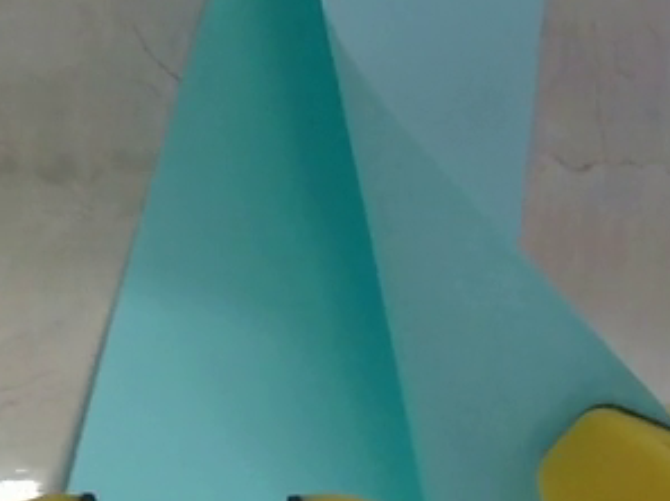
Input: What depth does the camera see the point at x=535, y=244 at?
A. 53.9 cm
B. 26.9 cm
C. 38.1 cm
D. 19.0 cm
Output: B
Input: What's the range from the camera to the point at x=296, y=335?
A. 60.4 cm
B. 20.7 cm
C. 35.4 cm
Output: B
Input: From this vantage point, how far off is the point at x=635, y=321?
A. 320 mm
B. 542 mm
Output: A
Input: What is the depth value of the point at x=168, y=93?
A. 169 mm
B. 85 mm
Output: A
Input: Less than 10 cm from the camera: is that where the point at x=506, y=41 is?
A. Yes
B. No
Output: B
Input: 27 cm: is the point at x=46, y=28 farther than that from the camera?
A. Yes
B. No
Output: B
